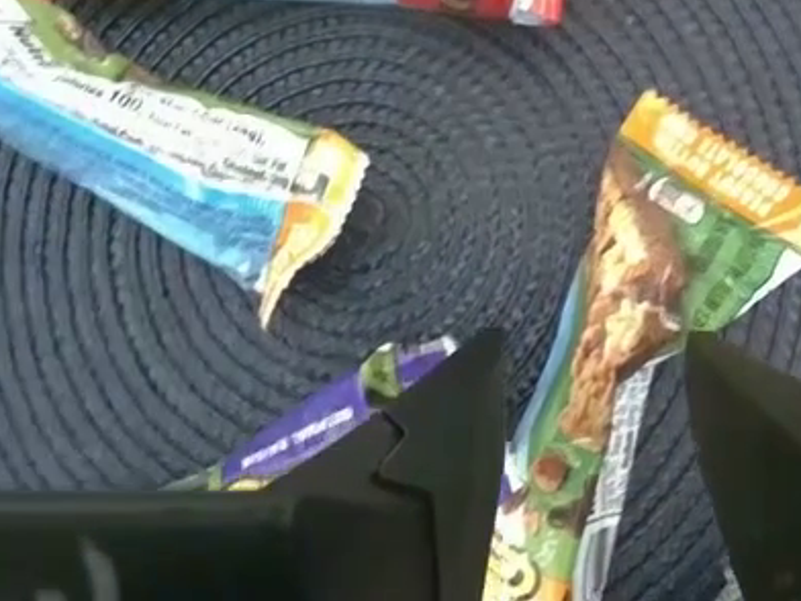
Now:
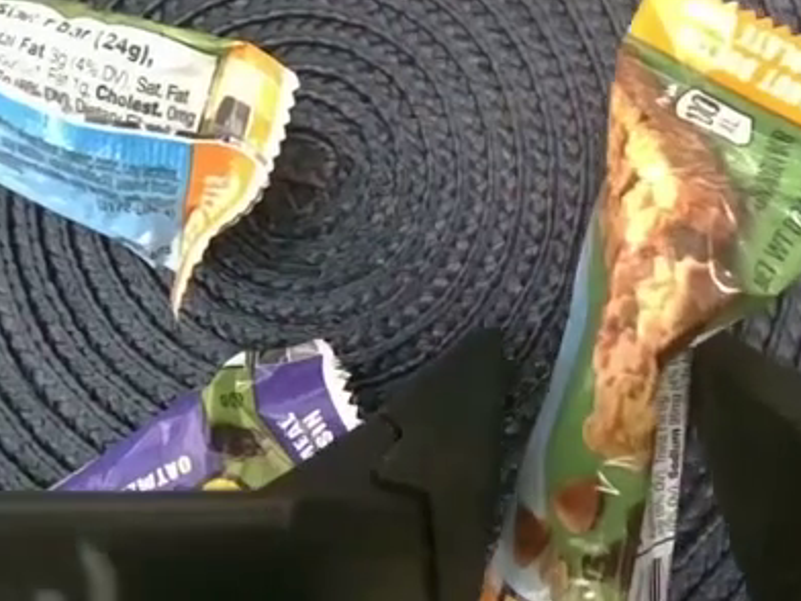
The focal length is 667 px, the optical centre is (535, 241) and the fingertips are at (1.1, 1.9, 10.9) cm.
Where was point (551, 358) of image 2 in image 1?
[541, 367]
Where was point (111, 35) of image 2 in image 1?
[238, 122]
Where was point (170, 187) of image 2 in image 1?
[266, 231]
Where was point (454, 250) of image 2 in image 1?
[471, 284]
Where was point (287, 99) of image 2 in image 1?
[358, 172]
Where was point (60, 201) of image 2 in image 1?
[185, 238]
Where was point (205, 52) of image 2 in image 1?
[301, 136]
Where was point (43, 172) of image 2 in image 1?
[178, 217]
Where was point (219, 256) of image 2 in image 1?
[294, 283]
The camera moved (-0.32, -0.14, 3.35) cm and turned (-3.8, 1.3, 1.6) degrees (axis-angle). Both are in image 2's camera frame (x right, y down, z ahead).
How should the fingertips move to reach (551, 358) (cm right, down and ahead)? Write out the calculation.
Same point in image 1: (541, 367)
Lens distortion: small
Corrected for the turn = (541, 367) rotated by (3.8, -1.3, -1.6) degrees = (529, 322)
Disparity in y = 322 - 358 = -36 px
Pixels from centre = 322 - 241 = 81 px
Depth = (focal length * move down - pixels from centre * move ahead) / disparity = (667 * (-0.14) - 81 * 3.35) / (-36) = (-93.38 - 271.35) / (-36) = -364.73 / (-36) = 10.1 cm
Right of the camera = (x - centre x) * depth / focal length = (551 - 535) * 10.1 / 667 = 0.2 cm
Down from the camera = (y - centre y) * depth / focal length = (358 - 241) * 10.1 / 667 = 1.8 cm
Offset = (right, down, depth) - fingertips = (0.2, 1.8, 10.1) - (1.1, 1.9, 10.9) = (-0.9, -0.1, -0.8) cm
Between the fingers? yes
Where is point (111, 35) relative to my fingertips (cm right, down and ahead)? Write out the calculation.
Same point in image 1: (238, 122)
Lens distortion: small
Corrected for the turn = (238, 122) rotated by (3.8, -1.3, -1.6) degrees = (211, 83)
Disparity in x = 211 - 111 = 100 px
Pixels from centre = 211 - 535 = -324 px
Depth = (focal length * move right - pixels from centre * move ahead) / disparity = (667 * (-0.32) - (-324) * 3.35) / 100 = (-213.44 - (-1085.4)) / 100 = 871.96 / 100 = 8.7 cm
Right of the camera = (x - centre x) * depth / focal length = (111 - 535) * 8.7 / 667 = -5.5 cm
Down from the camera = (y - centre y) * depth / focal length = (35 - 241) * 8.7 / 667 = -2.7 cm
Offset = (right, down, depth) - fingertips = (-5.5, -2.7, 8.7) - (1.1, 1.9, 10.9) = (-6.6, -4.6, -2.2) cm
Between the fingers? no
